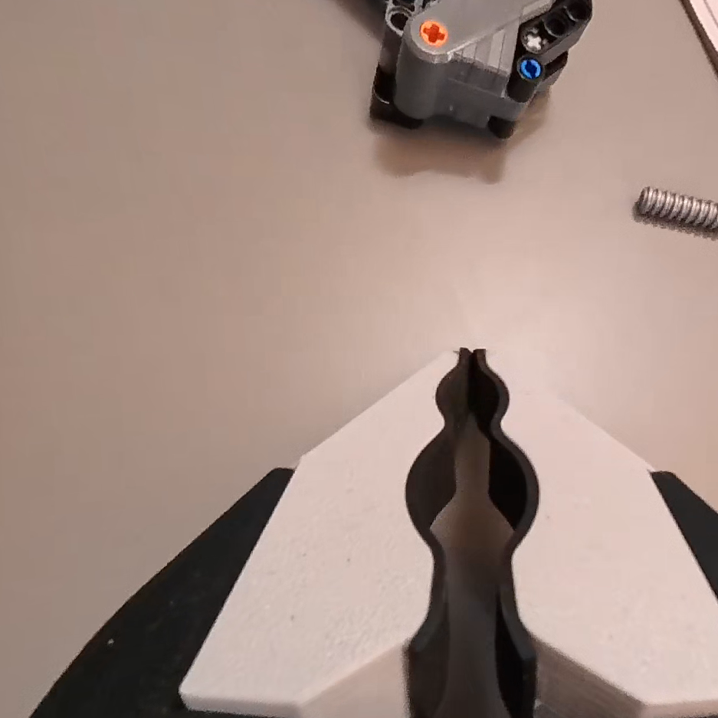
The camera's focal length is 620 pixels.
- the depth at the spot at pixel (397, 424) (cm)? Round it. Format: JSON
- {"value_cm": 10}
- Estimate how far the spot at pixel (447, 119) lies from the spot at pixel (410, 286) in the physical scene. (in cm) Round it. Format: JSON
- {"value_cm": 5}
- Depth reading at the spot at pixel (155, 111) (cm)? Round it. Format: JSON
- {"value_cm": 18}
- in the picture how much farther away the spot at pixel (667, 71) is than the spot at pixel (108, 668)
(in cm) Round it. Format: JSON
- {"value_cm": 11}
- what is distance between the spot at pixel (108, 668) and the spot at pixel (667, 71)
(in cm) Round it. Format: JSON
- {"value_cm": 21}
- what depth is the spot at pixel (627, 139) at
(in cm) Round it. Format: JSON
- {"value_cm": 17}
